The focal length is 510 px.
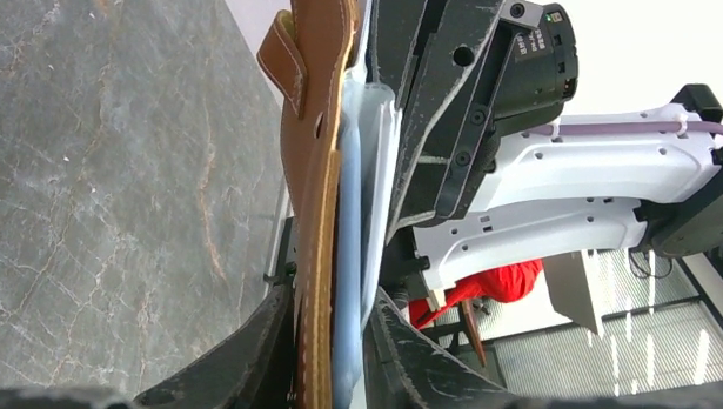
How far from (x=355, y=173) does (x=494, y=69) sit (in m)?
0.135

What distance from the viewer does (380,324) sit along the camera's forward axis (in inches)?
4.18

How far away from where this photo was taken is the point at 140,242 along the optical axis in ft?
1.064

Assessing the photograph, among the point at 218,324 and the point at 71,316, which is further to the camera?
the point at 218,324

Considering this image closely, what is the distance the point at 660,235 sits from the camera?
443 millimetres

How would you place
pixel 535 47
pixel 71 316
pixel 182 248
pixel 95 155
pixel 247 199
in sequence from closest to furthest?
pixel 71 316 → pixel 535 47 → pixel 95 155 → pixel 182 248 → pixel 247 199

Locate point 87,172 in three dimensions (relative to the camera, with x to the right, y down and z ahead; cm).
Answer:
(-16.4, -1.9, 29.6)

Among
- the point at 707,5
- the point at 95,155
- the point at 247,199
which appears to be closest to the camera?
the point at 95,155

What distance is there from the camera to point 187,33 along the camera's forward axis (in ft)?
1.591

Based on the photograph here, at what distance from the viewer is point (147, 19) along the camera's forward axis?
0.419m

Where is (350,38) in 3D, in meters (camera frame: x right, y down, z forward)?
(-0.003, -0.041, 0.127)

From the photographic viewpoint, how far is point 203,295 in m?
0.378

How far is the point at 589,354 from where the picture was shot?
422.5 cm

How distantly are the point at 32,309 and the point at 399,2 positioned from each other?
0.705 feet

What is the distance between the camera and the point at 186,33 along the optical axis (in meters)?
0.481

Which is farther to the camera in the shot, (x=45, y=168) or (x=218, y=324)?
(x=218, y=324)

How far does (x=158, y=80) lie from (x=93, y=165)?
0.424 feet

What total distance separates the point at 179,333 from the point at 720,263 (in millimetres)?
4853

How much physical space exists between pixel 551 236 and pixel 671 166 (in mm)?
110

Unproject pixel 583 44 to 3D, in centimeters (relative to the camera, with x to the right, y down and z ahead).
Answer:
(28.9, -20.9, 69.1)

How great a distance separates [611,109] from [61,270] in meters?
0.738

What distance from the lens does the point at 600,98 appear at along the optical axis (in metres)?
0.746
